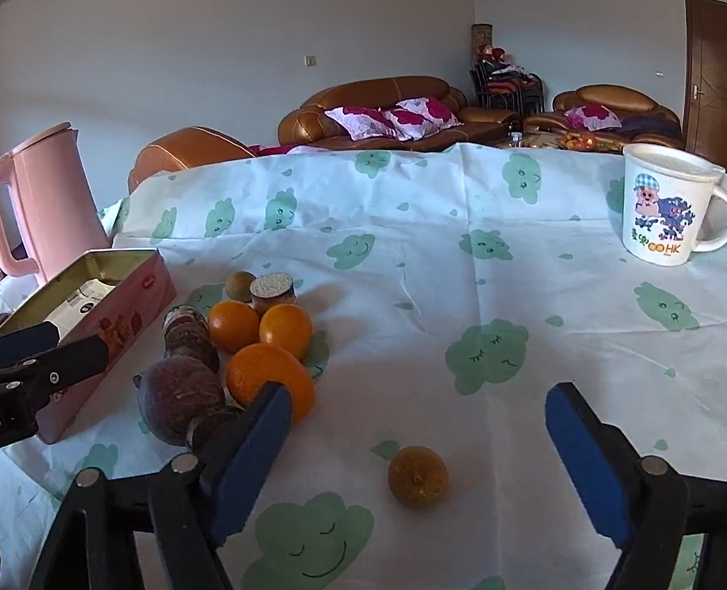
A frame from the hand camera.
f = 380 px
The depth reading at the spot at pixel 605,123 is 257.1 centimeters.
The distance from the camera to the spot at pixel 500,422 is 17.2 centimeters.
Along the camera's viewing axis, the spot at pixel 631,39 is 249.0 centimeters out.
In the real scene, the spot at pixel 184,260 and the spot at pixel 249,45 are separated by 265.3 centimeters, point to point.
